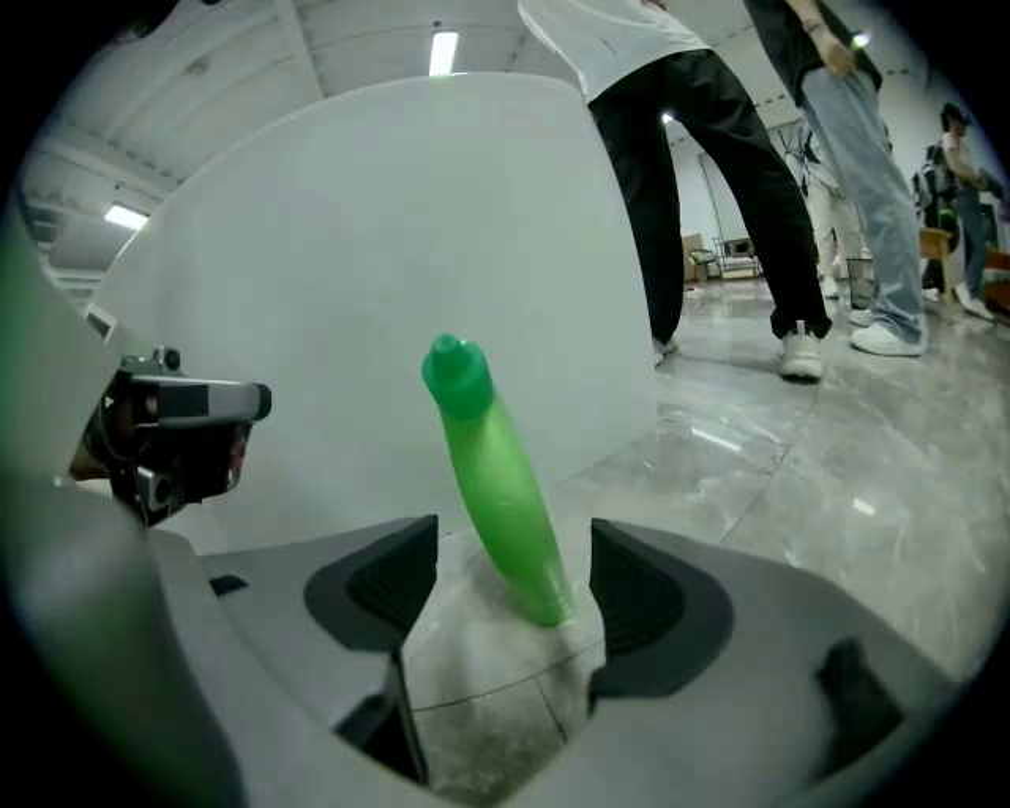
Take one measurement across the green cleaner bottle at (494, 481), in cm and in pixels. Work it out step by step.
Actual size ≈ 3.9 cm
Opposite edges: (462, 493), (532, 469)
Apparent size = sqrt((532 - 462)^2 + (493 - 469)^2) = 74 px
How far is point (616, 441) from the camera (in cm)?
34.4
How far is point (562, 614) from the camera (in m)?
0.153
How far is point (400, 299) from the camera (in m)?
0.202
